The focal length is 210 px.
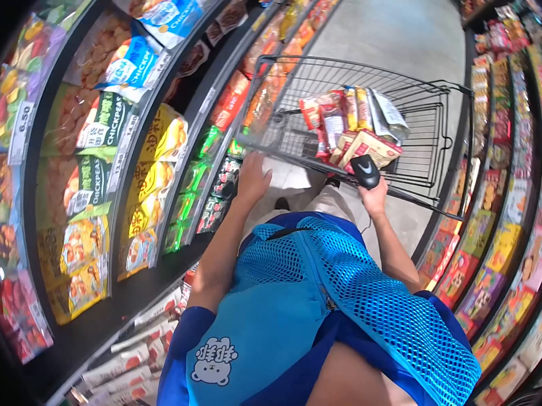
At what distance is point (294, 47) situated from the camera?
3.313 feet

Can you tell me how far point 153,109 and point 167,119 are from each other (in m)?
0.17

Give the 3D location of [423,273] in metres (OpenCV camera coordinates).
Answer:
(1.016, 0.489, 1.057)

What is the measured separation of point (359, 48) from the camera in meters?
1.33

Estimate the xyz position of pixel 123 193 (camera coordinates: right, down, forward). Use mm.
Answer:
(-357, -22, 408)

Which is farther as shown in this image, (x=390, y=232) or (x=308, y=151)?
(x=308, y=151)

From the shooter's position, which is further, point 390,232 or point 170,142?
point 170,142

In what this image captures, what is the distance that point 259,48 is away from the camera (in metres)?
0.68

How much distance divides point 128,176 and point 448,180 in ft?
6.00

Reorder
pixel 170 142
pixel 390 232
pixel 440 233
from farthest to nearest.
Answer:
pixel 440 233 > pixel 170 142 > pixel 390 232

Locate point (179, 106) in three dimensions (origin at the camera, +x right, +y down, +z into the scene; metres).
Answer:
(-0.347, -0.352, 0.656)

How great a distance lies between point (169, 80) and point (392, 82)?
2.442ft

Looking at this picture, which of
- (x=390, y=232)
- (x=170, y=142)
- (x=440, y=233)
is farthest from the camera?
(x=440, y=233)

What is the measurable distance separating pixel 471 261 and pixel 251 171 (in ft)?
4.24

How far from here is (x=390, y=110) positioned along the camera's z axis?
23.80 inches

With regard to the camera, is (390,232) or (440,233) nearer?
(390,232)

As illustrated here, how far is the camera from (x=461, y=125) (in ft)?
3.32

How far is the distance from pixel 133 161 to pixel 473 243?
1.59 m

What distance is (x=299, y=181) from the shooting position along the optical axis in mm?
1358

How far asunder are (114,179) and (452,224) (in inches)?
65.46

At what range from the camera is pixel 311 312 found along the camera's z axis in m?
0.20

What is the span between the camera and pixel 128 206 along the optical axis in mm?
470

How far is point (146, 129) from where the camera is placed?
1.267 feet
